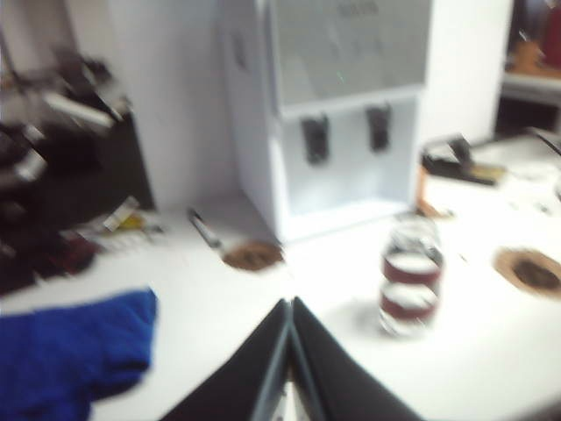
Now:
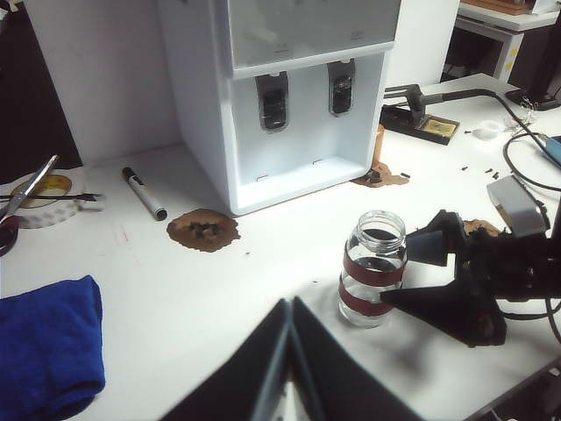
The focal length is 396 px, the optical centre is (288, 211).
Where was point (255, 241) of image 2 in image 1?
[299, 265]
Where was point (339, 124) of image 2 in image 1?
[380, 163]
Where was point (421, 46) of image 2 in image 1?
[465, 103]
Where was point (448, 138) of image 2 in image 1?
[494, 179]
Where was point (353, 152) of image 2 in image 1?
[395, 189]
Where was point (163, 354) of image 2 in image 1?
[207, 354]
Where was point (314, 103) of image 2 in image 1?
[355, 143]
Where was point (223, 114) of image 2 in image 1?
[271, 148]
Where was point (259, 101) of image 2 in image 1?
[303, 137]
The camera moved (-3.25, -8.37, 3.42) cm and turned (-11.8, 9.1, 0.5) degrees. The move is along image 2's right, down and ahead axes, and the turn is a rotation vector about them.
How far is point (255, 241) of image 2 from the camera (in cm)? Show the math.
Same point in image 1: (299, 265)
Lens distortion: small
Without the rotation = (299, 265) rotated by (11.8, -9.1, -0.5) degrees = (236, 183)
Shift in y = 183 - 241 = -58 px
Pixels from centre = 183 - 211 = -28 px
Depth = (focal length * move down - pixels from centre * move ahead) / shift = (396 * (-8.37) - (-28) * 3.42) / (-58) = (-3314.52 - (-95.76)) / (-58) = -3218.76 / (-58) = 55.5 cm
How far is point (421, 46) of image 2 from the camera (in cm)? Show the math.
Same point in image 1: (465, 103)
Lens distortion: small
Without the rotation = (465, 103) rotated by (11.8, -9.1, -0.5) degrees = (403, 17)
Shift in y = 17 - 46 = -29 px
Pixels from centre = 17 - 211 = -194 px
Depth = (focal length * move down - pixels from centre * move ahead) / shift = (396 * (-8.37) - (-194) * 3.42) / (-29) = (-3314.52 - (-663.48)) / (-29) = -2651.04 / (-29) = 91.4 cm
